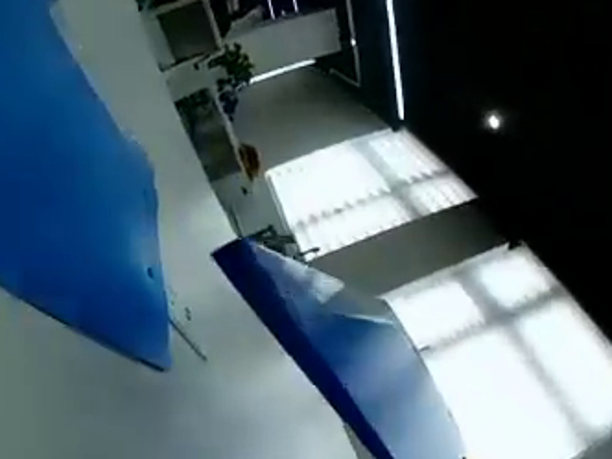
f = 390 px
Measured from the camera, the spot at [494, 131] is 342.9 cm away.
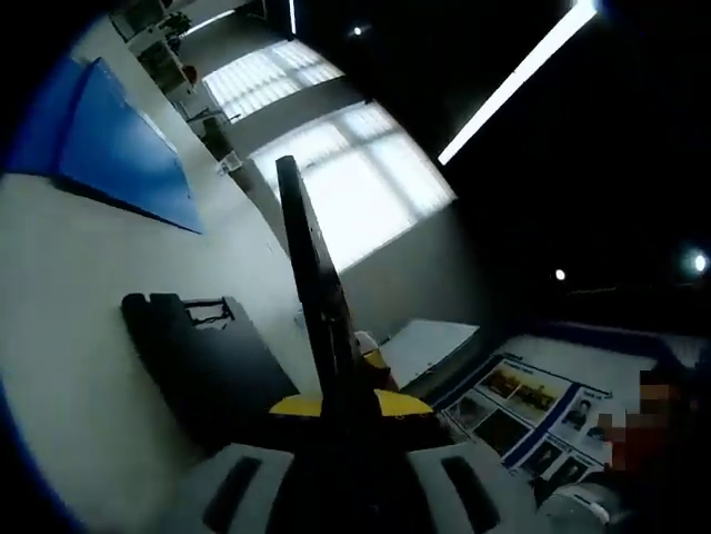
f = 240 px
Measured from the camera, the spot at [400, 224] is 238.5 cm away.
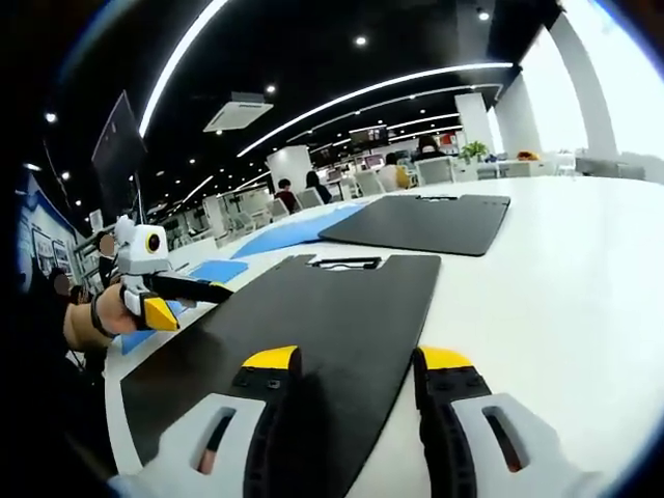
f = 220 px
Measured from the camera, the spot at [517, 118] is 341.3 cm away.
